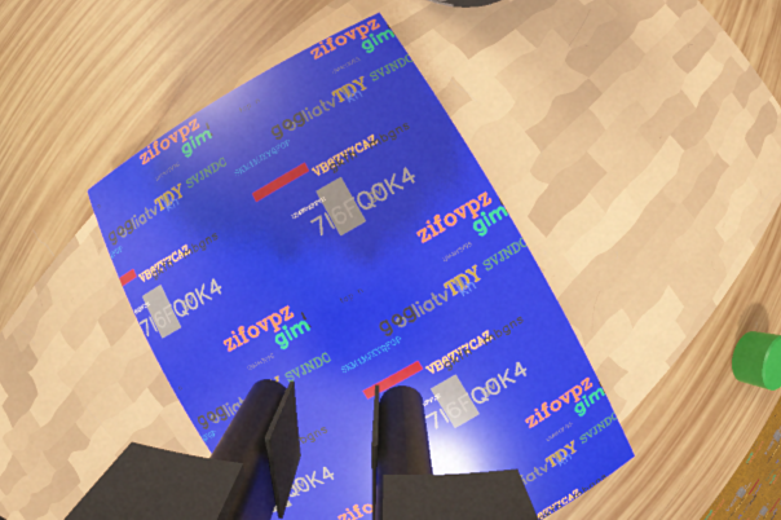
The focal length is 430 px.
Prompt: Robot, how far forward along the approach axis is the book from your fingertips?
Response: 2.7 inches.

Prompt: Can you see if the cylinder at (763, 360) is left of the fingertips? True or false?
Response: False.

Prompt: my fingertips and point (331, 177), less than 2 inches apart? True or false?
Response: False.

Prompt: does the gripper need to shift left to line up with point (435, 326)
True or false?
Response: False.

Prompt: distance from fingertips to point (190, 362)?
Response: 3.6 inches.

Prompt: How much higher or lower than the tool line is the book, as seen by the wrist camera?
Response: Up by 0.5 inches.

